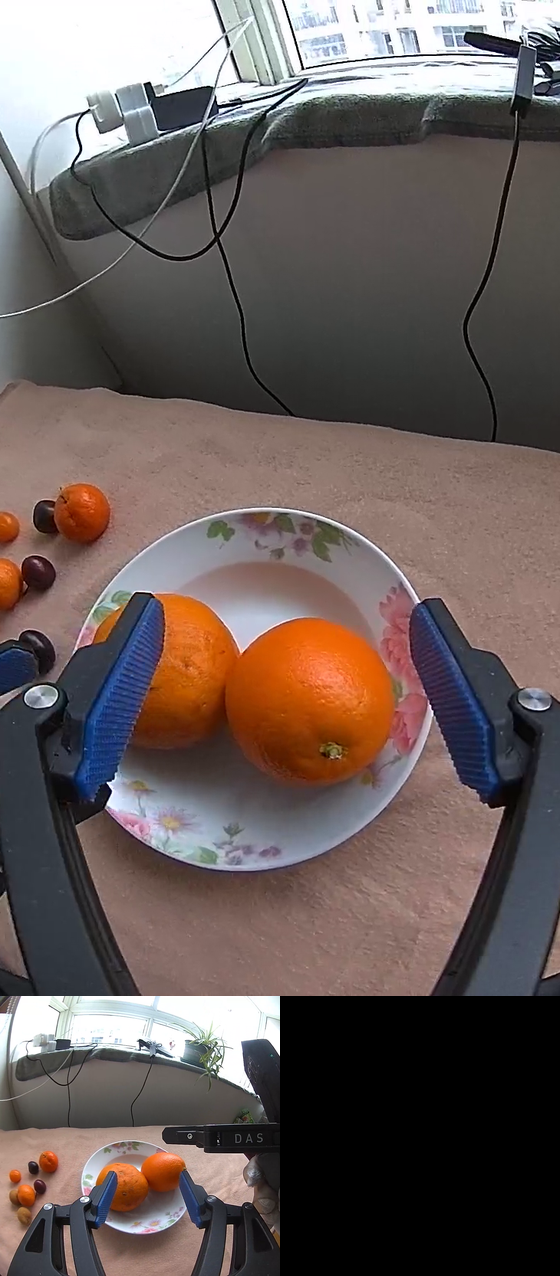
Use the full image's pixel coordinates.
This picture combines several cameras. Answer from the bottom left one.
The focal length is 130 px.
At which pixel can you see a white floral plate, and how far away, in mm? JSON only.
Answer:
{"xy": [129, 1224], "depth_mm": 148}

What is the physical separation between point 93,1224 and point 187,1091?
1.757ft

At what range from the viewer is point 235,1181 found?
0.841 feet

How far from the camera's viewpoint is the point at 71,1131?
0.307m

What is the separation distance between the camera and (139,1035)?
0.942 metres

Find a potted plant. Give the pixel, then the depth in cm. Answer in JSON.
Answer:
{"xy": [202, 1050], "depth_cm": 41.2}

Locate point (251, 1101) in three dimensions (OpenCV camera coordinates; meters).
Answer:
(0.757, -0.242, 0.640)

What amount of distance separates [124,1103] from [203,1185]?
0.356 m

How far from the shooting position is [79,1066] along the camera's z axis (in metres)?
0.339

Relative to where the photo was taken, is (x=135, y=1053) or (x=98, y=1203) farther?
(x=135, y=1053)

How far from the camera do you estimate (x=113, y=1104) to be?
0.446 meters

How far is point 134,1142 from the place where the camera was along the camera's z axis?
26.8 cm

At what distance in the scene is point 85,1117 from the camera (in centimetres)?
44.5

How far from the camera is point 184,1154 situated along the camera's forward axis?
311mm

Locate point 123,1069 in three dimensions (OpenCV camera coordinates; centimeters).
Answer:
(-5.5, -21.2, 38.3)

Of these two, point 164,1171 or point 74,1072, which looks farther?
point 74,1072

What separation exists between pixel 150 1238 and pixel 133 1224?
3.8 centimetres

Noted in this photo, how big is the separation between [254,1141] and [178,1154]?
9.83 inches

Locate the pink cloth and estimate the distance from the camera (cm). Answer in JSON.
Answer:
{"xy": [204, 1172], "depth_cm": 27.2}

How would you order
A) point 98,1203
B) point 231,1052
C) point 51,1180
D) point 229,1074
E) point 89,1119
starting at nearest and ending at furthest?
1. point 98,1203
2. point 51,1180
3. point 89,1119
4. point 231,1052
5. point 229,1074
